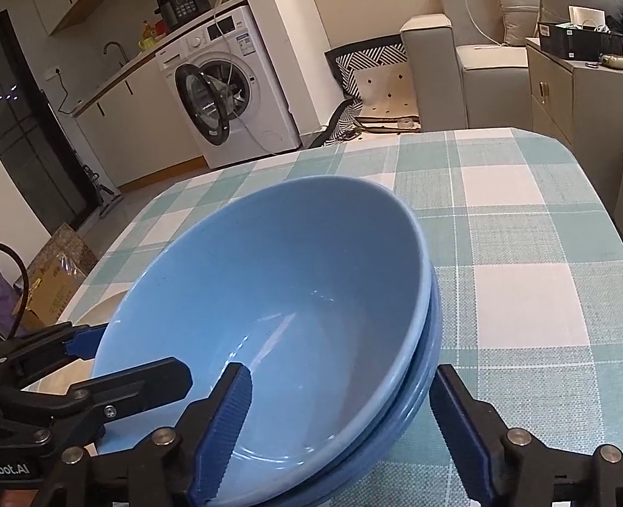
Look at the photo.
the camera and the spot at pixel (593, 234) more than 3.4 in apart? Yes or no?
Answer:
Yes.
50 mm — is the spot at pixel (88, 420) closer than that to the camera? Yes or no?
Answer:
No.
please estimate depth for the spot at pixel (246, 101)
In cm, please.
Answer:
I'd say 158.5 cm.
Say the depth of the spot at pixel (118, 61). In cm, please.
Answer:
The camera is 209.6 cm from the spot at pixel (118, 61).
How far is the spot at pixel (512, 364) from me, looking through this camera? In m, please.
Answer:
It's 0.165 m away.
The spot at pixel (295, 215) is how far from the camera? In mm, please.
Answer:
It's about 193 mm away.
